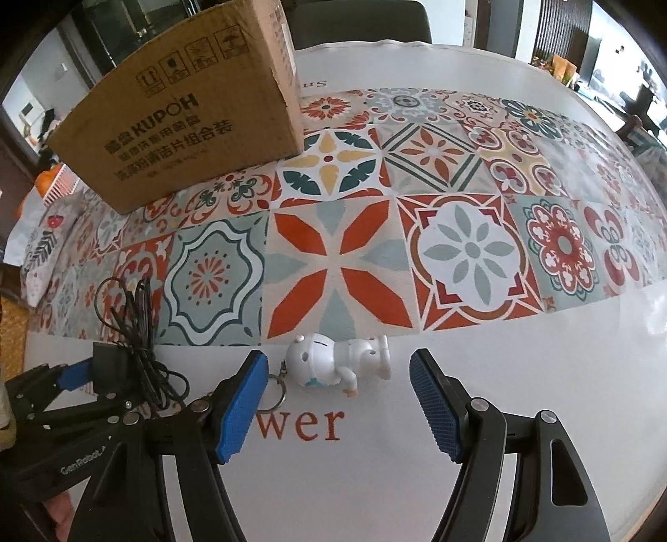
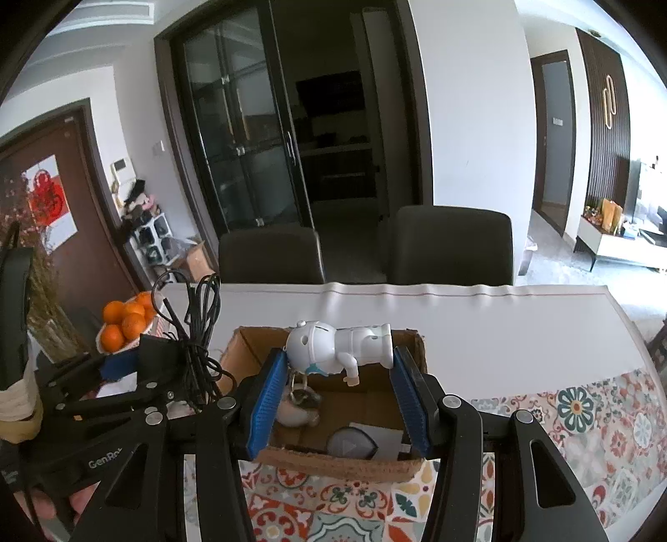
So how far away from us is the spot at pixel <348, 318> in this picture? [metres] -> It's 0.531 m away.
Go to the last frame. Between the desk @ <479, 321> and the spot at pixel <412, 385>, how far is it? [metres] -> approx 0.454 m
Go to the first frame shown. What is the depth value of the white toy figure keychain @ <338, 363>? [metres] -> 0.114 m, roughly.
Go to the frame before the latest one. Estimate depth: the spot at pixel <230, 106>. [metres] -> The camera is 0.141 m from the spot at pixel <230, 106>.
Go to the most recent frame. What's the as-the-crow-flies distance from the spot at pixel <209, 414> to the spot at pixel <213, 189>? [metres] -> It comes to 1.827 m.
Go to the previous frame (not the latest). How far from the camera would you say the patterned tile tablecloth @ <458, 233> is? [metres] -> Somewhere near 0.155 m.
